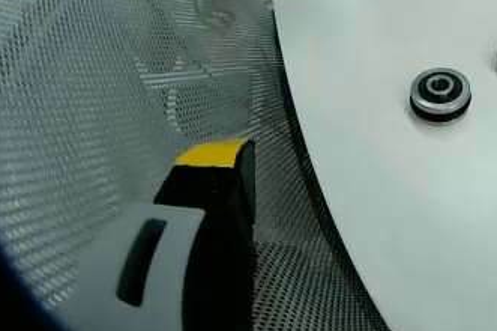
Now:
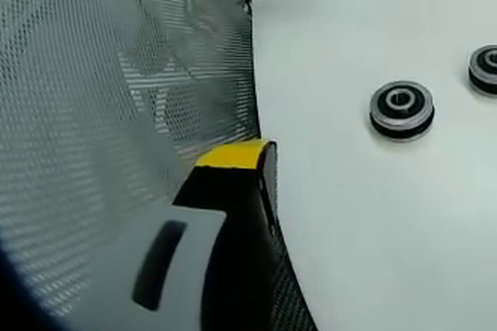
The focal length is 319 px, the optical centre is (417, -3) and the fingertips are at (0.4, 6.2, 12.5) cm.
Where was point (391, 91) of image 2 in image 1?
[430, 77]
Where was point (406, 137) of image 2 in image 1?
[445, 120]
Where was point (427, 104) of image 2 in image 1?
[464, 89]
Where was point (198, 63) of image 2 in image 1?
[212, 60]
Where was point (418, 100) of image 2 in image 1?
[456, 85]
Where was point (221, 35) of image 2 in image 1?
[234, 32]
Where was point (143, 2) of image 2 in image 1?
[154, 1]
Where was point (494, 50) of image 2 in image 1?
out of view
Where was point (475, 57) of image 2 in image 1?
out of view
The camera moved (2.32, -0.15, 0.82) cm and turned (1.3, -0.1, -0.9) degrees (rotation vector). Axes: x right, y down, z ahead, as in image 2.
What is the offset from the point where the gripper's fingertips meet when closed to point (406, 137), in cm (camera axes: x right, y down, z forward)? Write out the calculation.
In image 1: (445, 120)
Lens distortion: small
Corrected for the turn = (445, 120) rotated by (-1.3, 0.1, 0.9) degrees = (444, 129)
Parallax in x = 444 − 406 = 38 px
Pixels from centre = 444 − 417 = 27 px
Depth = (focal length × move right − pixels from centre × move ahead) ÷ parallax = (319 × 2.32 − 27 × 0.82) ÷ 38 = (740.08 − 22.14) ÷ 38 = 717.94 ÷ 38 = 18.9 cm
Right of the camera ≈ -0.7 cm
Down from the camera ≈ 8.9 cm
From the fingertips = (right, down, depth) − fingertips = (-0.7, 8.9, 18.9) − (0.4, 6.2, 12.5) = (-1.1, 2.7, 6.4) cm
If I closed now, would that point be between the fingertips? no
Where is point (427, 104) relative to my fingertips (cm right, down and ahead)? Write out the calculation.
In image 1: (464, 89)
Lens distortion: small
Corrected for the turn = (464, 89) rotated by (-1.3, 0.1, 0.9) degrees = (463, 98)
Parallax in x = 463 − 427 = 36 px
Pixels from centre = 463 − 417 = 46 px
Depth = (focal length × move right − pixels from centre × move ahead) ÷ parallax = (319 × 2.32 − 46 × 0.82) ÷ 36 = (740.08 − 37.72) ÷ 36 = 702.36 ÷ 36 = 19.5 cm
Right of the camera ≈ 0.6 cm
Down from the camera ≈ 6.8 cm
From the fingertips = (right, down, depth) − fingertips = (0.6, 6.8, 19.5) − (0.4, 6.2, 12.5) = (0.2, 0.6, 7.0) cm
If I closed now, would that point be between the fingertips? no
